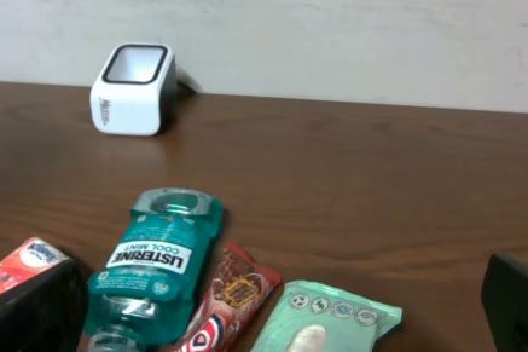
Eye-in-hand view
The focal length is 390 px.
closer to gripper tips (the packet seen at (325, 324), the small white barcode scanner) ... The packet.
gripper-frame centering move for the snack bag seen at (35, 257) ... 18 centimeters to the left, then 11 centimeters down.
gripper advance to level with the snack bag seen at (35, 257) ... 15 centimeters.
